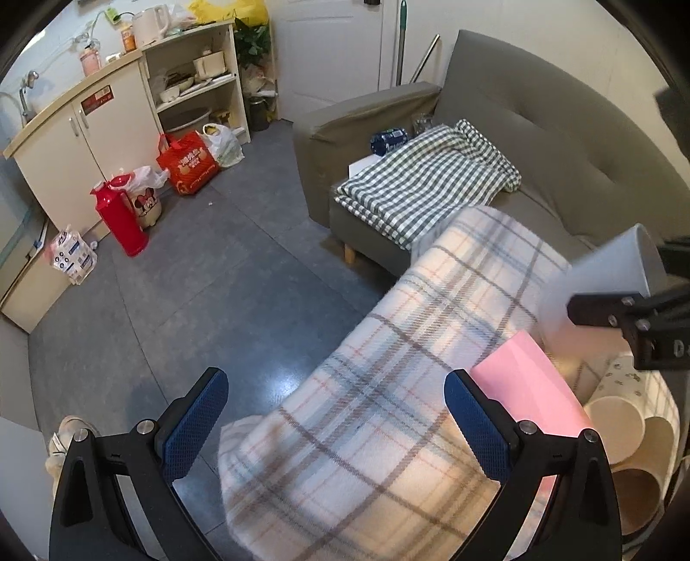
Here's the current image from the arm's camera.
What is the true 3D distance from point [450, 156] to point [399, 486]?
70.0 centimetres
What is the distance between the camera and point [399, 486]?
12.9 centimetres
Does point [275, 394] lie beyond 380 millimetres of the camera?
Yep
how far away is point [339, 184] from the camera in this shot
58.3 centimetres
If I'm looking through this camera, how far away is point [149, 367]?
66.3 centimetres
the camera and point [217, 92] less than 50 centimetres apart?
Nope
